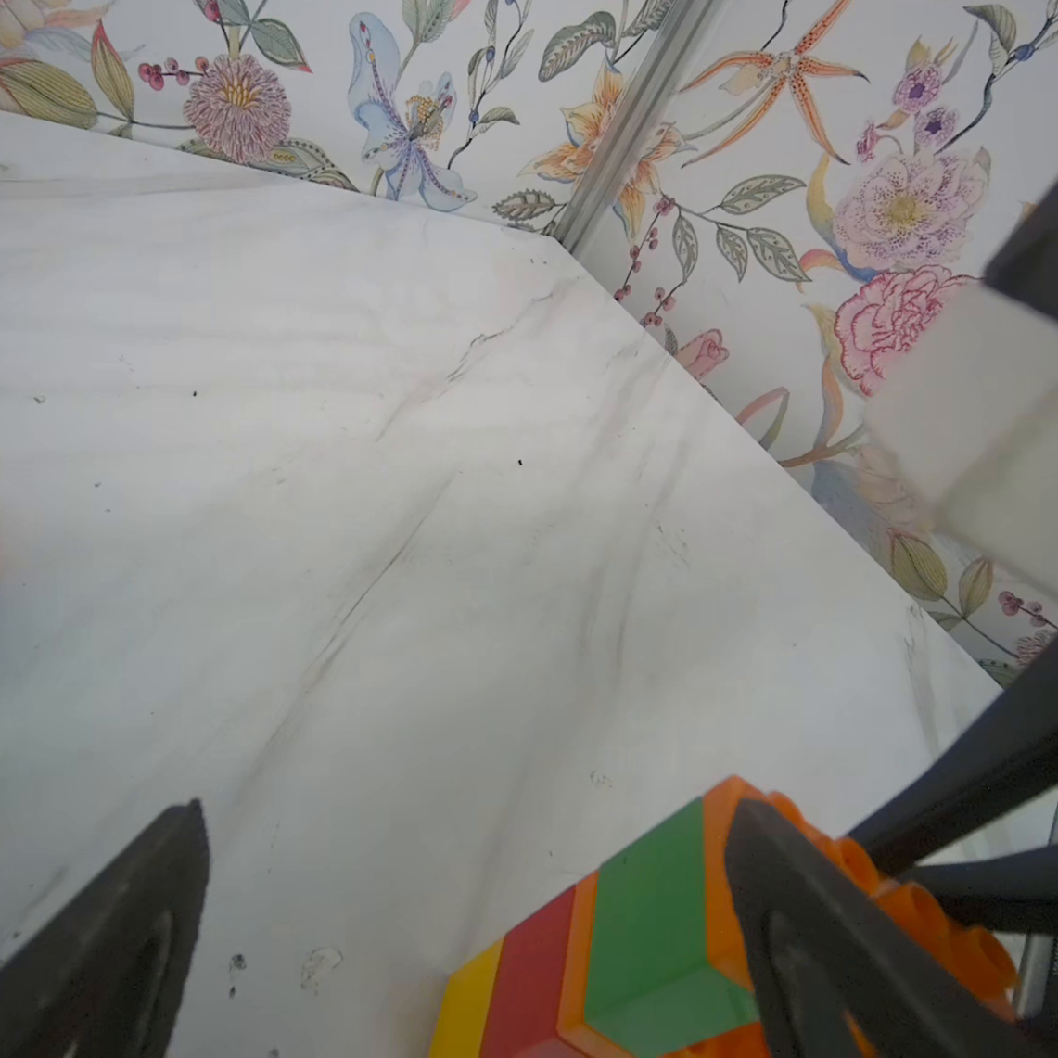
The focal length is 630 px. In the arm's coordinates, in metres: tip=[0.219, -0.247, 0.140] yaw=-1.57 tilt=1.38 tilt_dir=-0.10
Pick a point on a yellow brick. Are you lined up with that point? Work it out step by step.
Yellow brick: at (481, 978)
Going straight down, the gripper lands at: (258, 1042)
Gap right in the image ≈ 0.051 m
Gap up in the image ≈ 0.012 m
Image right, in the arm's axes = (cos(yaw), sin(yaw)) = (cos(-1.57), sin(-1.57)) = (0.001, -1.000)
Image up, in the arm's axes = (-sin(yaw), cos(yaw)) = (1.000, 0.001)
Move = gap right · image right + gap up · image up = 0.051 · (0.001, -1.000) + 0.012 · (1.000, 0.001) = (0.012, -0.051) m
Goal = tip + move = (0.219, -0.247) + (0.012, -0.051) = (0.231, -0.298) m
Distance to move = √(0.012² + (-0.051)²) = 0.052 m
Lined up (within 0.02 m)? 0.052 ≥ 0.02, so no
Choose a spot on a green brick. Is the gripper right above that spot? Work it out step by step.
Green brick: at (660, 1001)
Going straight down, the gripper lands at: (258, 1042)
Gap right in the image ≈ 0.048 m
Gap up in the image ≈ -0.010 m (measured in the arm's xy plane; from this camera angle, the point appears above the landing spot)
Image right, in the arm's axes = (cos(yaw), sin(yaw)) = (cos(-1.57), sin(-1.57)) = (0.001, -1.000)
Image up, in the arm's axes = (-sin(yaw), cos(yaw)) = (1.000, 0.001)
Move = gap right · image right + gap up · image up = 0.048 · (0.001, -1.000) + (-0.010) · (1.000, 0.001) = (-0.010, -0.048) m
Goal = tip + move = (0.219, -0.247) + (-0.010, -0.048) = (0.209, -0.295) m
Distance to move = √((-0.010)² + (-0.048)²) = 0.049 m
Lined up (within 0.02 m)? 0.049 ≥ 0.02, so no
